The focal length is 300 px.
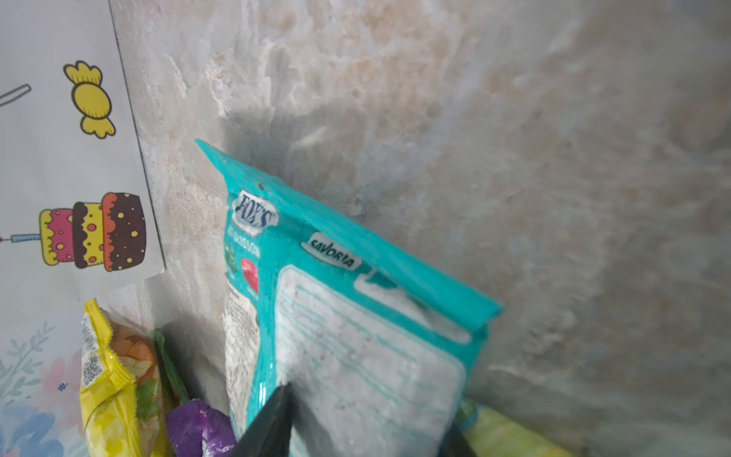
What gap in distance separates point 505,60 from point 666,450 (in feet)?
0.300

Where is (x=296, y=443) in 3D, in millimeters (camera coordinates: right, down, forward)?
(-22, 63, 90)

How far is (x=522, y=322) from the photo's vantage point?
0.266ft

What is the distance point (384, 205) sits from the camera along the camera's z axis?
0.325 feet

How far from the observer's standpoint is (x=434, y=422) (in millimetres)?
67

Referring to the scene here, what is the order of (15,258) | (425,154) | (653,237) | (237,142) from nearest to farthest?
(653,237), (425,154), (237,142), (15,258)

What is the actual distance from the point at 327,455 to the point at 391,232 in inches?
2.52

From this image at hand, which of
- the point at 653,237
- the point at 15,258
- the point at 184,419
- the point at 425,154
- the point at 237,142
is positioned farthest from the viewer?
the point at 184,419

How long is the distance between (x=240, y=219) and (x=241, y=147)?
43 mm

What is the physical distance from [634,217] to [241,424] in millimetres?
152

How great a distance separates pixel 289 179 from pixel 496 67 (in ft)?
0.271

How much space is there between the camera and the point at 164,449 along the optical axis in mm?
202

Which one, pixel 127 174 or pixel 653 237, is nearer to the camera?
pixel 653 237

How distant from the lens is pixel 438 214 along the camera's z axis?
0.088 meters

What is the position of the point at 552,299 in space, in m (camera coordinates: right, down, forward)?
(0.047, 0.017, 0.076)

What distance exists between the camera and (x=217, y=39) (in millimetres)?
130

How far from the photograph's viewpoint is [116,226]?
20.1cm

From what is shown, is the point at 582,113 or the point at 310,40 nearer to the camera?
the point at 582,113

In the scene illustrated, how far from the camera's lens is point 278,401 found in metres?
0.083

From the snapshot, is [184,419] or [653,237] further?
[184,419]

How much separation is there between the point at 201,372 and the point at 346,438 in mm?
208

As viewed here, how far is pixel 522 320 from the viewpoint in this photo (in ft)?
0.266

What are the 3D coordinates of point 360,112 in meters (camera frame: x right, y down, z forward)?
(-0.002, -0.035, 0.097)
